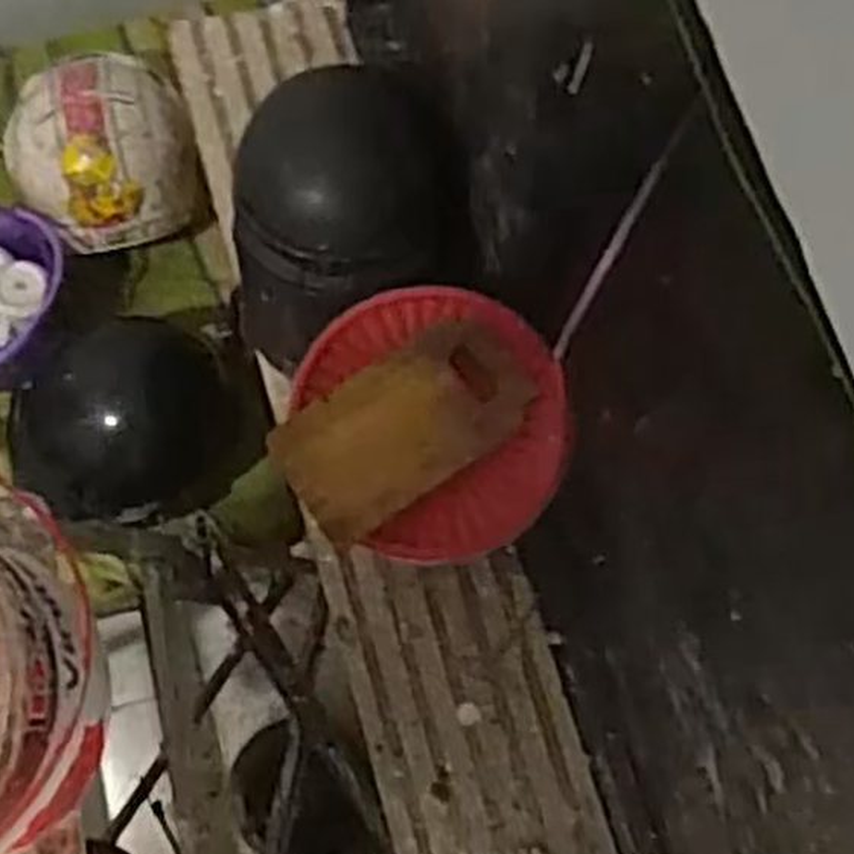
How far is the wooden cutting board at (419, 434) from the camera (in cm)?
112.6
